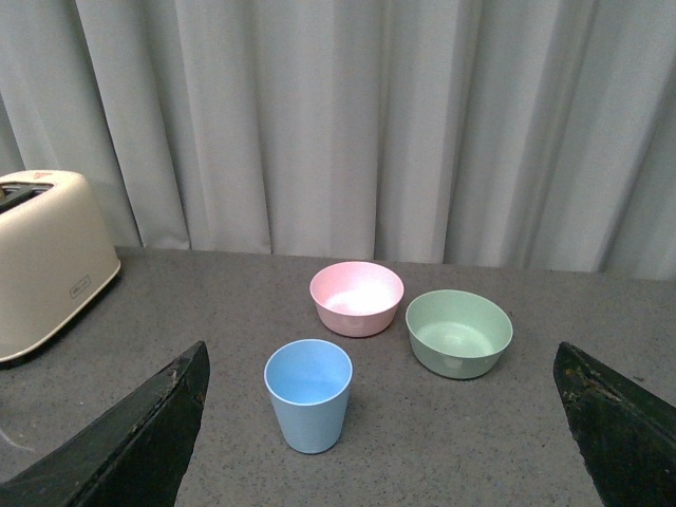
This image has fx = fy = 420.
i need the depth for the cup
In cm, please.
around 41.1 cm
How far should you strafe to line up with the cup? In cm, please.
3.8 cm to the left
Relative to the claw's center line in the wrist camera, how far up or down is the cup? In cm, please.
23.4 cm down
